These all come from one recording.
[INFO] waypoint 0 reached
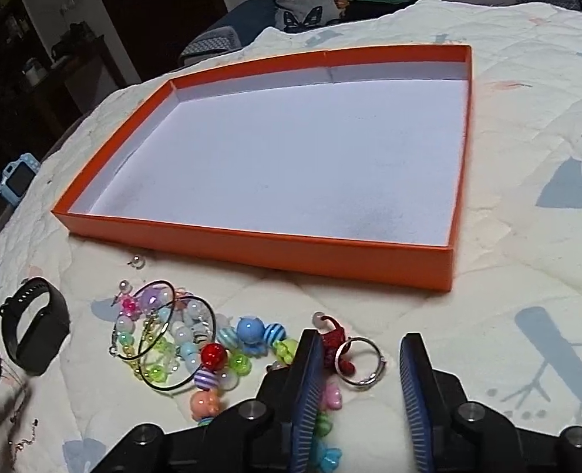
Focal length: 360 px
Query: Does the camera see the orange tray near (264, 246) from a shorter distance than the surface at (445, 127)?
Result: yep
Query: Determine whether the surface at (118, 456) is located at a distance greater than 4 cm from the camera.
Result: yep
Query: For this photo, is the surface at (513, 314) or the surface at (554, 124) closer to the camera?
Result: surface at (513, 314)
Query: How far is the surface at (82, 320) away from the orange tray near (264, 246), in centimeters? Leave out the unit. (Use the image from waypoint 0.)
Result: 14.2
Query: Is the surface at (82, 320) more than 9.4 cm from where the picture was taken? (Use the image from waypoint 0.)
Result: yep
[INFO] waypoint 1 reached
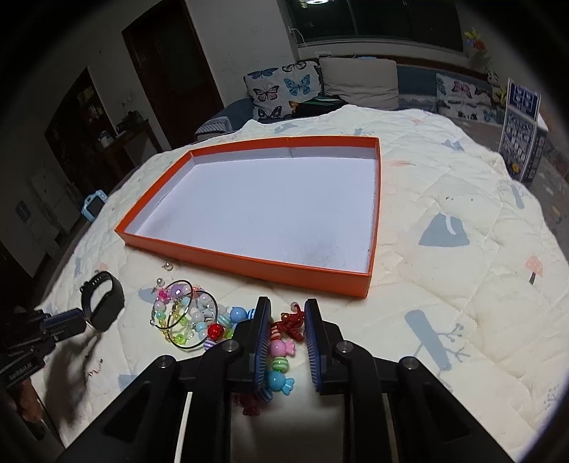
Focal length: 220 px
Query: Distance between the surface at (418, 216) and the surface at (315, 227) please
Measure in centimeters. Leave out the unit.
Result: 9.4
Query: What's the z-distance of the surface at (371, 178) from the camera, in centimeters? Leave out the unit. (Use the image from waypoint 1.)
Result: 21.5
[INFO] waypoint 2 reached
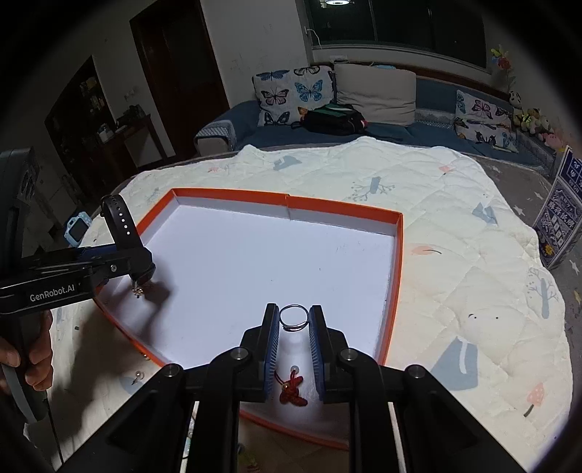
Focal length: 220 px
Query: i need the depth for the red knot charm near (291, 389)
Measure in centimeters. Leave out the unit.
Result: 13.0
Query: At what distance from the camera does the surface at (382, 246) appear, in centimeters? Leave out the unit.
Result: 19.8
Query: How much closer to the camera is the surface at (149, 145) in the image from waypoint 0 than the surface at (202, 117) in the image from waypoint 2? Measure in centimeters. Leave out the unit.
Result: 153.9
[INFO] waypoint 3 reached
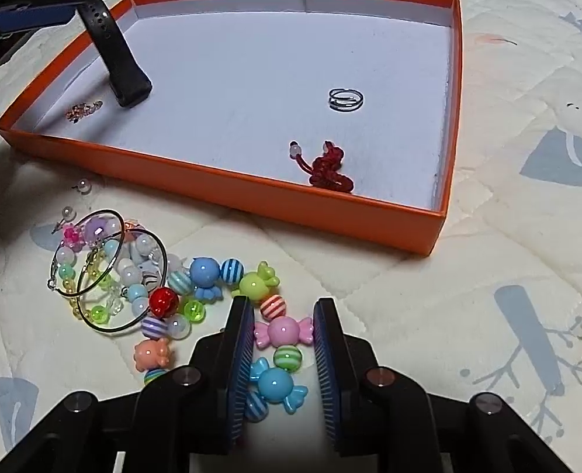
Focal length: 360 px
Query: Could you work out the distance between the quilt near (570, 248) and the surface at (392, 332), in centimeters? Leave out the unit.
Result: 8.4
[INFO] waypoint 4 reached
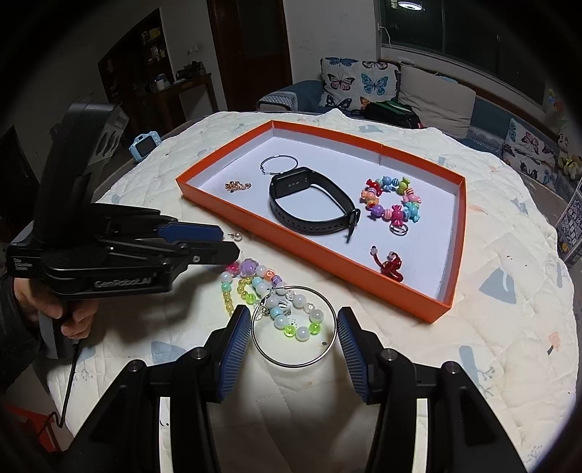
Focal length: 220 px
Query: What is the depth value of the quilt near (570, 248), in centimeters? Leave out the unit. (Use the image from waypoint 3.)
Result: 11.3
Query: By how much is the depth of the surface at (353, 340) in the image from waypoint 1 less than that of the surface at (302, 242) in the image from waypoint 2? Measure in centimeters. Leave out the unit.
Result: 10.0
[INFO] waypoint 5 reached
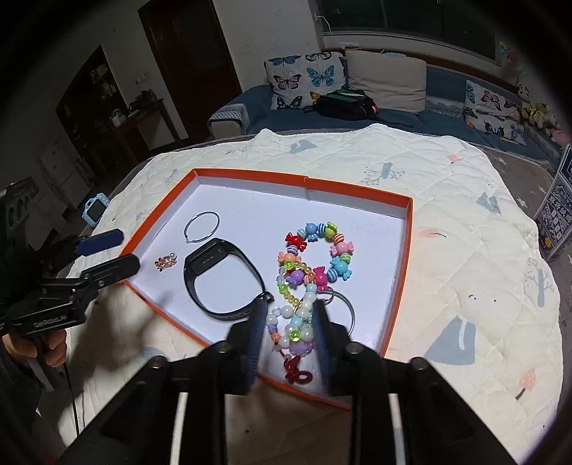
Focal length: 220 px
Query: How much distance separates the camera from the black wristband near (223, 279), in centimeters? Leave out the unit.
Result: 20.6
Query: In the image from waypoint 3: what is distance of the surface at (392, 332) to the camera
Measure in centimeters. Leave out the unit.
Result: 11.6
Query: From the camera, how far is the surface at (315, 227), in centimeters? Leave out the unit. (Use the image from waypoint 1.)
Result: 18.7
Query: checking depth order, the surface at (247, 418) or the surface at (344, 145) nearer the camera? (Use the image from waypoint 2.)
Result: surface at (247, 418)
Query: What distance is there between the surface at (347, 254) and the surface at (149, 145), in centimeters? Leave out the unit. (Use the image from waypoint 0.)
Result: 26.5
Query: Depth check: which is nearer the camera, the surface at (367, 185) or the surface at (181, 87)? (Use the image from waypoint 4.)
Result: surface at (367, 185)
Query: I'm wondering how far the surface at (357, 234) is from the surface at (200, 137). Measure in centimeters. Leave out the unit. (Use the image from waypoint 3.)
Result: 10.1
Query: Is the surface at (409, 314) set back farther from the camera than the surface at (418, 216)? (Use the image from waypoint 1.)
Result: nope
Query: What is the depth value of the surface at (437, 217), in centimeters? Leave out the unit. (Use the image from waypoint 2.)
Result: 20.5
